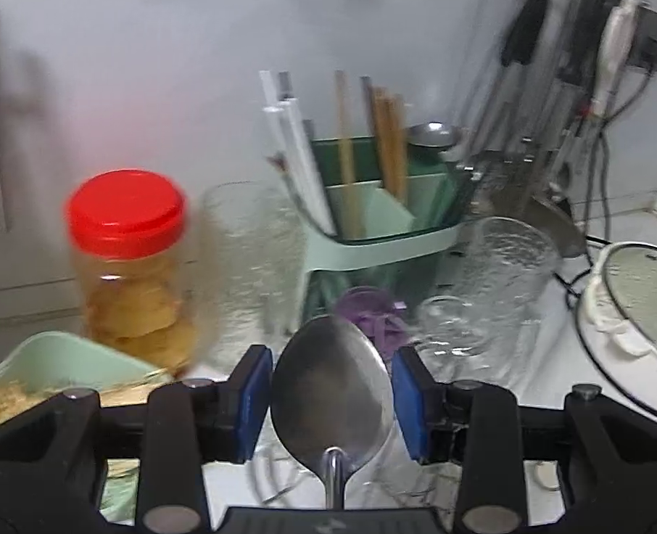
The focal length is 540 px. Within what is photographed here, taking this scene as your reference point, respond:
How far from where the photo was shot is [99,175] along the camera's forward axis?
0.42 m

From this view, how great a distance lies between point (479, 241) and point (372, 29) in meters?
0.21

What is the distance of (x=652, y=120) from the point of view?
762 millimetres

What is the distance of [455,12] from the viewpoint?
1.556 feet

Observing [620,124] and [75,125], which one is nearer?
[75,125]

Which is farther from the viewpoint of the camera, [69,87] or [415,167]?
[415,167]

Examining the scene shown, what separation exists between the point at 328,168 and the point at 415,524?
0.44 m

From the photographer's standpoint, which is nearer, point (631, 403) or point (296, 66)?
point (631, 403)

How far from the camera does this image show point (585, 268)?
73.4 cm

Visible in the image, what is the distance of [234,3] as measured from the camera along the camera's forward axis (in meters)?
0.38

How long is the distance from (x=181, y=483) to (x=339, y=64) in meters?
0.44

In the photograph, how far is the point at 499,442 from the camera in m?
0.08

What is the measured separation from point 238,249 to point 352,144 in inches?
6.84

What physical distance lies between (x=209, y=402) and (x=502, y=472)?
2.37 inches

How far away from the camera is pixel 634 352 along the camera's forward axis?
1.063ft

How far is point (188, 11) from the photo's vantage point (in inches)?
14.44

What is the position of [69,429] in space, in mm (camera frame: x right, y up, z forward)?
(-43, -28, 81)

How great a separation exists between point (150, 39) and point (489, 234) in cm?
31.8

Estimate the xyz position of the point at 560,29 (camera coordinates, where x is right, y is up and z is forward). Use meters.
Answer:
(0.218, 0.221, 0.442)

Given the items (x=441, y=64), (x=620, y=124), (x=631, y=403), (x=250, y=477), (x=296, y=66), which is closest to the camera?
(x=631, y=403)

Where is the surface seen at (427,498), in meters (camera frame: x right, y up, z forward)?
(0.079, -0.188, 0.407)

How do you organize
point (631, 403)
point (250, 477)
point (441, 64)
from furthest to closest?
point (441, 64) > point (250, 477) > point (631, 403)

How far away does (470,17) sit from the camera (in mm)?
485
